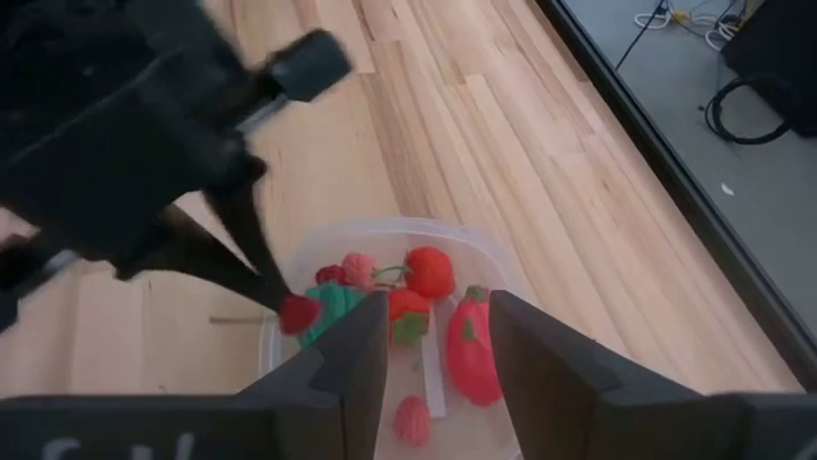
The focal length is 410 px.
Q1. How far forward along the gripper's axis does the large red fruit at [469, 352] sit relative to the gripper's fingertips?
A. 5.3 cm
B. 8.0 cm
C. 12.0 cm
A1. C. 12.0 cm

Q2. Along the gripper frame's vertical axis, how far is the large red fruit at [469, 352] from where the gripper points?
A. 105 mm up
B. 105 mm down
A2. B. 105 mm down

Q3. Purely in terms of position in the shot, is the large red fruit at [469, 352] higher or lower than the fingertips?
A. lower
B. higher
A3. A. lower

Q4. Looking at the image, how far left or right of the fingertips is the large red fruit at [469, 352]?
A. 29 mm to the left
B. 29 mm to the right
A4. B. 29 mm to the right

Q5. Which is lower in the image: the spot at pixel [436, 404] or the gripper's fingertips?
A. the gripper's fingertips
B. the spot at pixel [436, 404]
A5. B. the spot at pixel [436, 404]

